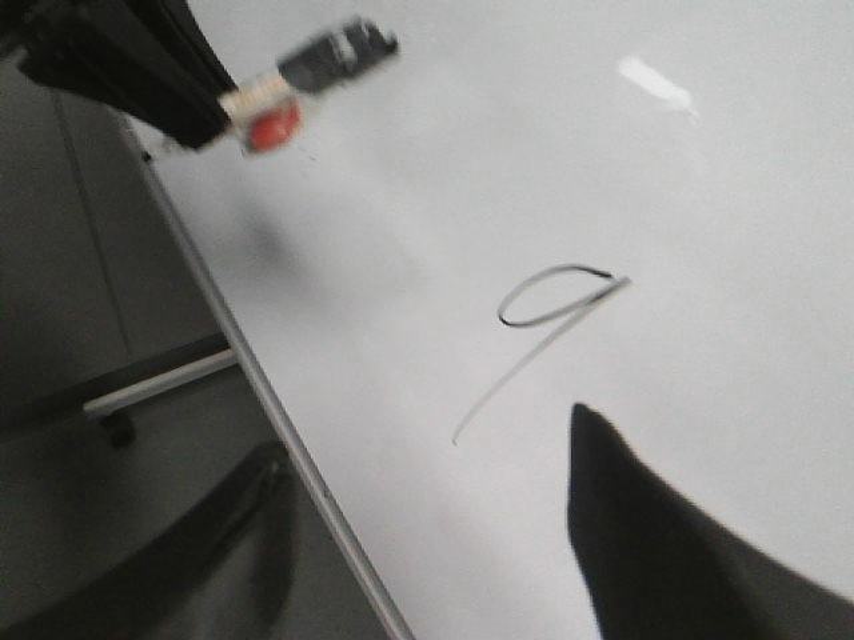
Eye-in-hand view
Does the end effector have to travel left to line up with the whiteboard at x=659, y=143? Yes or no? No.
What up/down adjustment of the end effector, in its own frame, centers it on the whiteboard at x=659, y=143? The gripper should go 3.0 centimeters up.
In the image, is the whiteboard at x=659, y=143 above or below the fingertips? In the image, the whiteboard at x=659, y=143 is above the fingertips.
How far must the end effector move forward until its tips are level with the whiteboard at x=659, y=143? It's 24.5 centimeters.
